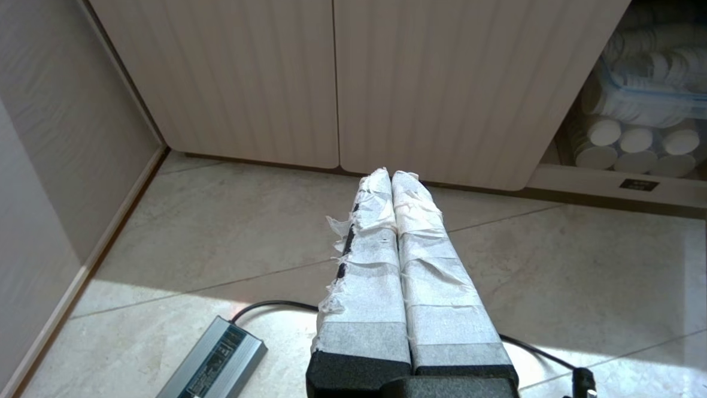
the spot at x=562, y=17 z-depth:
58 centimeters.
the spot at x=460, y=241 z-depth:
89 centimeters.
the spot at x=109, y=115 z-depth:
83 centimeters.
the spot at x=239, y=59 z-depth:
74 centimeters.
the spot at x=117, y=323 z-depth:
77 centimeters.
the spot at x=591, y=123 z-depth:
81 centimeters.
